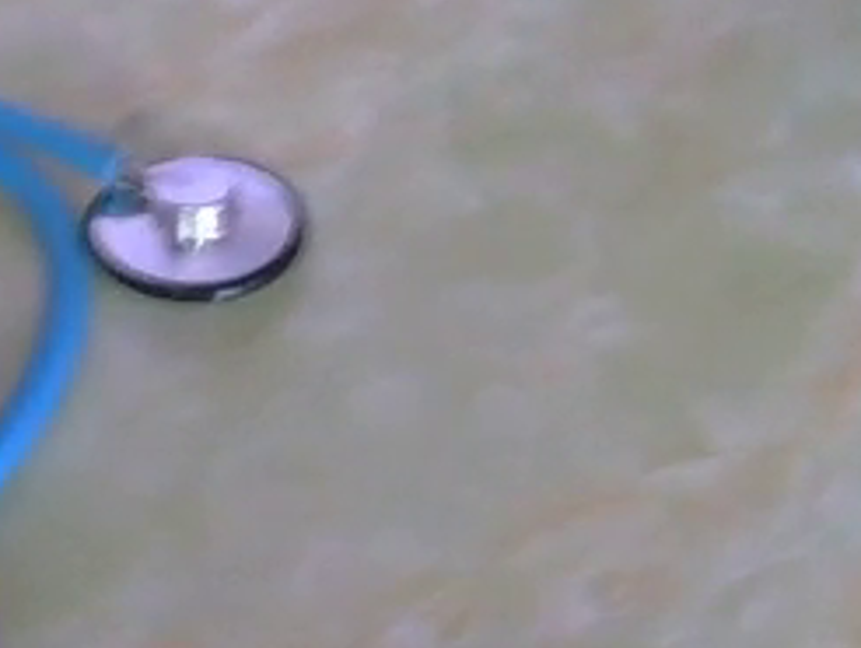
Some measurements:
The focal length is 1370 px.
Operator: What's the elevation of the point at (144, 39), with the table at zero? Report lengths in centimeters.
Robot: ~0.0cm
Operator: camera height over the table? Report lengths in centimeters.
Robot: ~21.9cm
